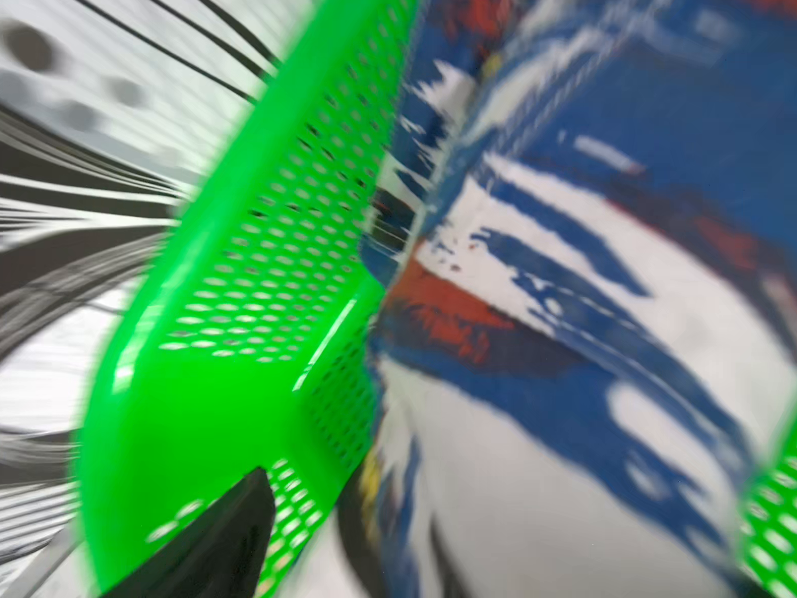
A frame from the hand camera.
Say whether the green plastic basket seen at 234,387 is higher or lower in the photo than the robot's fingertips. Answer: The green plastic basket seen at 234,387 is higher in the photo.
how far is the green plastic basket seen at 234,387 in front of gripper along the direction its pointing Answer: That'd be 3.6 inches.
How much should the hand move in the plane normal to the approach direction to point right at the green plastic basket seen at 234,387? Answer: The gripper should go 4.7 inches to the left and 1.8 inches down.
